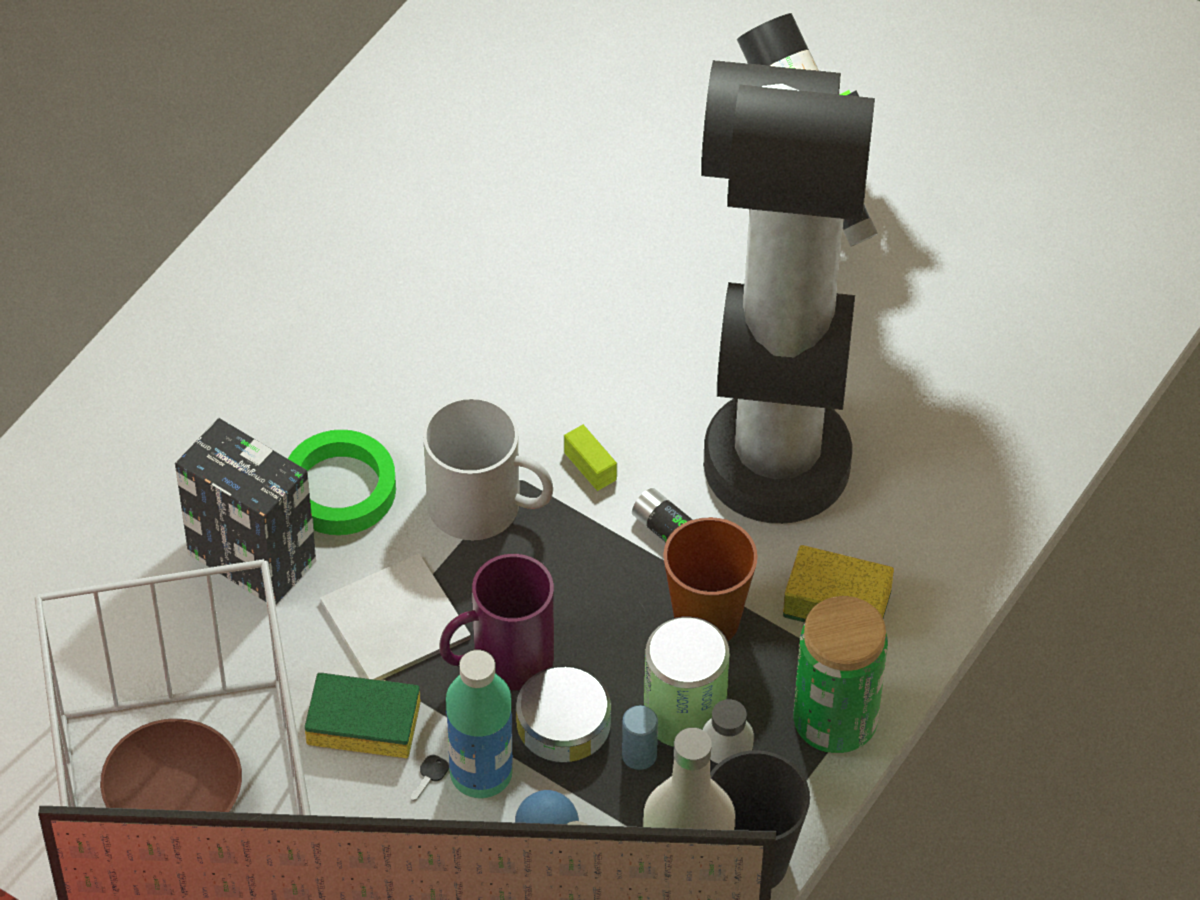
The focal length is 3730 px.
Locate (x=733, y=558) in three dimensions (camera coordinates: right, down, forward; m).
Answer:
(0.122, 0.099, 3.405)

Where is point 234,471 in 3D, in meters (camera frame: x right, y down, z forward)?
(-0.329, 0.019, 3.358)

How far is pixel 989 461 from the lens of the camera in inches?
139.83

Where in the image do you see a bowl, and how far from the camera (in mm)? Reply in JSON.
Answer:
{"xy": [172, 768], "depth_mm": 3342}

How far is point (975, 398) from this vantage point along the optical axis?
3595 millimetres

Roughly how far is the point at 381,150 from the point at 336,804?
30.11 inches

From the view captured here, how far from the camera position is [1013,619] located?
432.2 cm

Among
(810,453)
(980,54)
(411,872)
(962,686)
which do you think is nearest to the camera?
(411,872)

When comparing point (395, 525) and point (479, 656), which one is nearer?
point (479, 656)

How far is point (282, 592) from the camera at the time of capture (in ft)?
11.309

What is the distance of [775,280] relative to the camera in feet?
10.717

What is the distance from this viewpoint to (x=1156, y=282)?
3.681 m

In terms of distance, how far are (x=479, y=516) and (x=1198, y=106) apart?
905mm

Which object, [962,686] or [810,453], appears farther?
[962,686]

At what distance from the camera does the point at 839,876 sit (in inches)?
162.24

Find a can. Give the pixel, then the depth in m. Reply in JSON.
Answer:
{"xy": [685, 675], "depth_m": 3.277}

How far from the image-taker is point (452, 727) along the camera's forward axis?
10.677 ft

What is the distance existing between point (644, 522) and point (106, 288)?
1.316 meters

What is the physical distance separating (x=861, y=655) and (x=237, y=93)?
1811 millimetres
